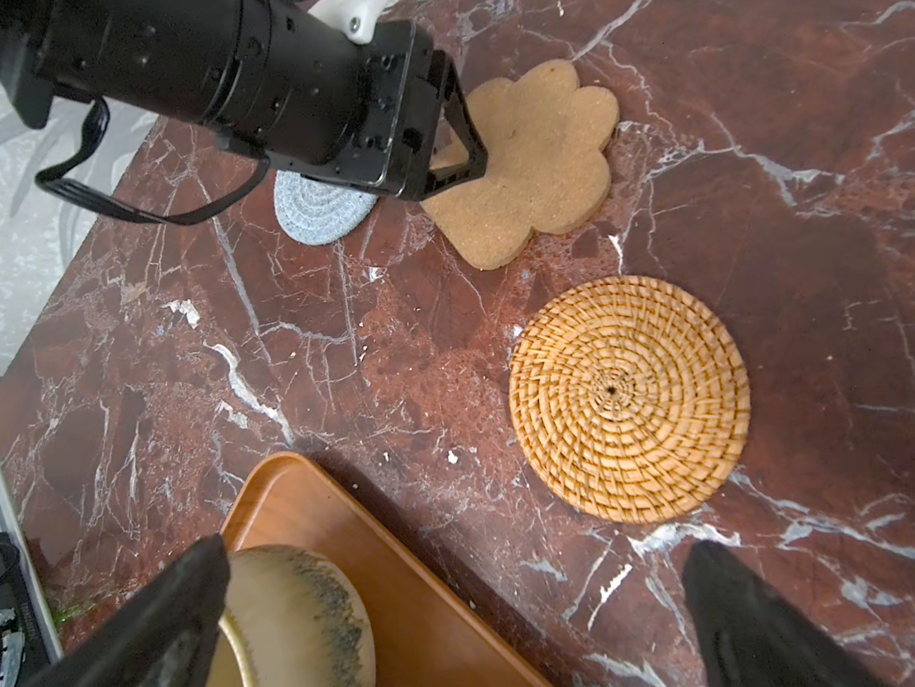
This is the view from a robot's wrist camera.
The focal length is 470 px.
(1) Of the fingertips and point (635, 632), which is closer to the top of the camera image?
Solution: the fingertips
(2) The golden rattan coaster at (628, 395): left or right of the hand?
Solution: right
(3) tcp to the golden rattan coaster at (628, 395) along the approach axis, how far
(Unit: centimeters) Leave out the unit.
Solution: 11.2
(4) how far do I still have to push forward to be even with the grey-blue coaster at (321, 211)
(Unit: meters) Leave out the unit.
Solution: 0.270
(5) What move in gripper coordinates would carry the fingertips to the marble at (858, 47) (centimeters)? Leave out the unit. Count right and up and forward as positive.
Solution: 19.6, 8.5, 18.1
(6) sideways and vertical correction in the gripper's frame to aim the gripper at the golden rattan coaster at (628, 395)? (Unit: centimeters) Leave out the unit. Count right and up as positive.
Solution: 8.7, -5.1
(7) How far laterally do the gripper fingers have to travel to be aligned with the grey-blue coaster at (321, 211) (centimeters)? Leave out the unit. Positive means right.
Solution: -8.9
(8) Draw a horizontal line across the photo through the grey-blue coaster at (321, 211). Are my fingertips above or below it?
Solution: below
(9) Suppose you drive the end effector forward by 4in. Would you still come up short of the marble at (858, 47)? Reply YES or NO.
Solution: YES
